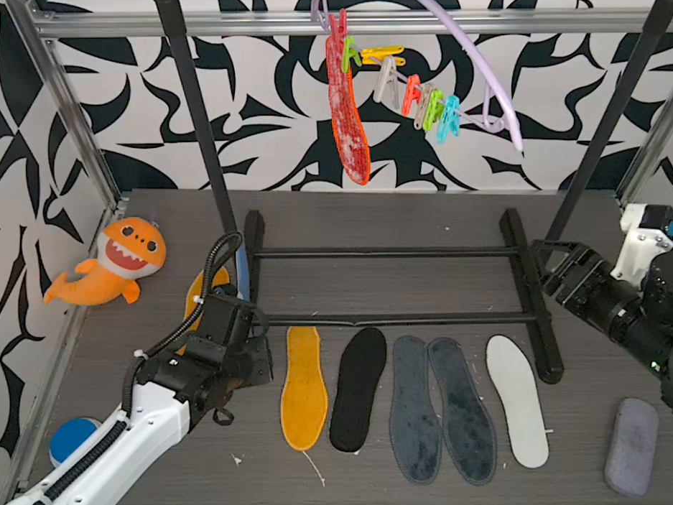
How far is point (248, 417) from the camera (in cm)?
91.6
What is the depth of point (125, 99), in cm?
108.1
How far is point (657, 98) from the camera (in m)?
1.087
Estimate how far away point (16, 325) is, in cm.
94.5
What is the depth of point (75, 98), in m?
1.074
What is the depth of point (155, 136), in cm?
115.6
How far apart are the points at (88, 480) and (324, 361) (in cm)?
54.8
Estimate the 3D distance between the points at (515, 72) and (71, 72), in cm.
84.7
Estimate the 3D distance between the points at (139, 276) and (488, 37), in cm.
78.8
